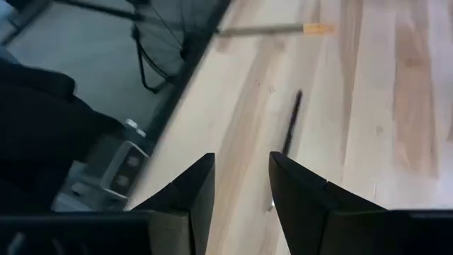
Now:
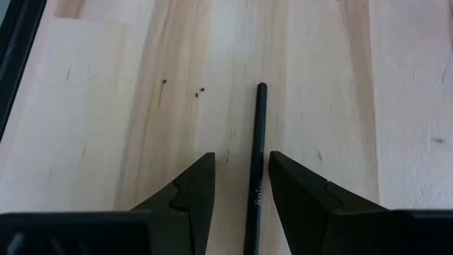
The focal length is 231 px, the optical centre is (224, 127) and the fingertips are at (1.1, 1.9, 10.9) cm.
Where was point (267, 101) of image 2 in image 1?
[302, 99]
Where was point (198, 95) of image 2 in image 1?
[271, 91]
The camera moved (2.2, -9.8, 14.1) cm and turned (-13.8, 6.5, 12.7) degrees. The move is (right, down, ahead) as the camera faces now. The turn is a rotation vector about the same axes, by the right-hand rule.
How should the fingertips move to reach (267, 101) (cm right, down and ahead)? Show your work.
Same point in image 1: (302, 99)
Lens distortion: small
With the camera's turn undone = (302, 99) rotated by (13.8, -6.5, -12.7) degrees = (264, 27)
Disparity in y = 27 − 101 = -74 px
Pixels from centre = 27 − 127 = -100 px
Depth = (focal length × move down − pixels from centre × move ahead) ÷ disparity = (231 × (-9.8) − (-100) × 14.1) ÷ (-74) = (-2263.8 − (-1410)) ÷ (-74) = -853.8 ÷ (-74) = 11.5 cm
Right of the camera = (x − centre x) × depth ÷ focal length = (267 − 224) × 11.5 ÷ 231 = 2.1 cm
Down from the camera = (y − centre y) × depth ÷ focal length = (101 − 127) × 11.5 ÷ 231 = -1.3 cm
From the fingertips = (right, down, depth) − fingertips = (2.1, -1.3, 11.5) − (1.1, 1.9, 10.9) = (1.0, -3.2, 0.6) cm
Between the fingers? no
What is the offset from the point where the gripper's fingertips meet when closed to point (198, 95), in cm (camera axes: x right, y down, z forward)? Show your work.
Same point in image 1: (271, 91)
Lens distortion: small
With the camera's turn undone = (271, 91) rotated by (13.8, -6.5, -12.7) degrees = (231, 25)
Disparity in y = 25 − 95 = -70 px
Pixels from centre = 25 − 127 = -102 px
Depth = (focal length × move down − pixels from centre × move ahead) ÷ disparity = (231 × (-9.8) − (-102) × 14.1) ÷ (-70) = (-2263.8 − (-1438.2)) ÷ (-70) = -825.6 ÷ (-70) = 11.8 cm
Right of the camera = (x − centre x) × depth ÷ focal length = (198 − 224) × 11.8 ÷ 231 = -1.3 cm
Down from the camera = (y − centre y) × depth ÷ focal length = (95 − 127) × 11.8 ÷ 231 = -1.6 cm
From the fingertips = (right, down, depth) − fingertips = (-1.3, -1.6, 11.8) − (1.1, 1.9, 10.9) = (-2.4, -3.5, 0.9) cm
Between the fingers? no
